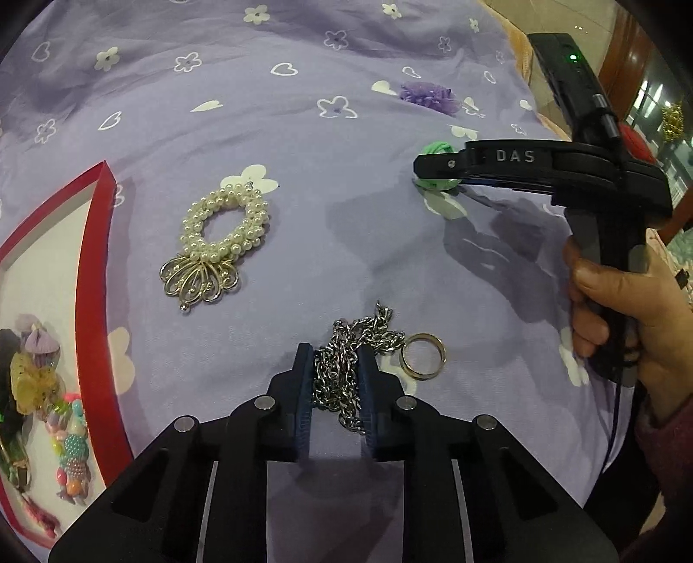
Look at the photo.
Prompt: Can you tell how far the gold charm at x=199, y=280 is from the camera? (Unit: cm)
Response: Roughly 13.3 cm.

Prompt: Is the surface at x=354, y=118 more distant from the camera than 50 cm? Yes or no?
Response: no

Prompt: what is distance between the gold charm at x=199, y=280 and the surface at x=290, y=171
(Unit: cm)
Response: It comes to 10.4 cm.

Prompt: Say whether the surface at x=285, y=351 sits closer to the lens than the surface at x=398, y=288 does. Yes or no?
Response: yes

